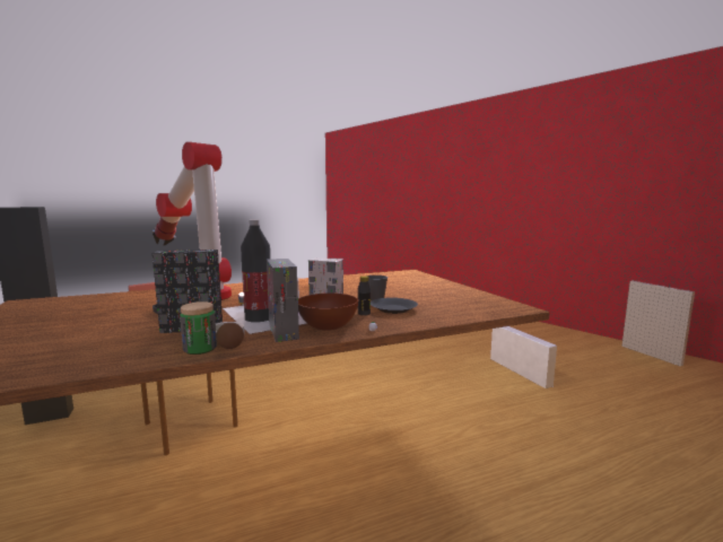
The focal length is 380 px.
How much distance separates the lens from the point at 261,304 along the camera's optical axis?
3.858 feet

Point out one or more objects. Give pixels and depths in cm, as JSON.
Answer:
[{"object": "box", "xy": [185, 283], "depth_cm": 106.9}, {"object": "bottle", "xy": [364, 296], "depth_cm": 124.2}, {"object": "jar", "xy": [198, 328], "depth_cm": 91.7}]

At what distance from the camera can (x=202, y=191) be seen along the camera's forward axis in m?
1.392

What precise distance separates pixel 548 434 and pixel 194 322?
2.119 meters

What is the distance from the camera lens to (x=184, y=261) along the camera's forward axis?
3.470 ft

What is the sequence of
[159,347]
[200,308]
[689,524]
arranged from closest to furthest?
1. [200,308]
2. [159,347]
3. [689,524]

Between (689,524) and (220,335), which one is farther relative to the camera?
(689,524)

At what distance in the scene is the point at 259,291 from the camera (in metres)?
1.167

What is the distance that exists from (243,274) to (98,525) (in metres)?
1.326

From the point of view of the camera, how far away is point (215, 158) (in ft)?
4.588

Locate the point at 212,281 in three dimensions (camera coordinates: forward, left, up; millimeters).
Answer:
(1078, 417, -30)

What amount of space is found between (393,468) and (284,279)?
1.387 metres

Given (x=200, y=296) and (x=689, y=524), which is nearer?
(x=200, y=296)

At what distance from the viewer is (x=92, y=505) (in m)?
1.684

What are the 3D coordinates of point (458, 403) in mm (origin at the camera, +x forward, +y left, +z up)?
(2535, -638, -877)

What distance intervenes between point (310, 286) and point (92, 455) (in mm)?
1687

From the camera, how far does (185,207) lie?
1585 millimetres

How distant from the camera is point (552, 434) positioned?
7.227 ft
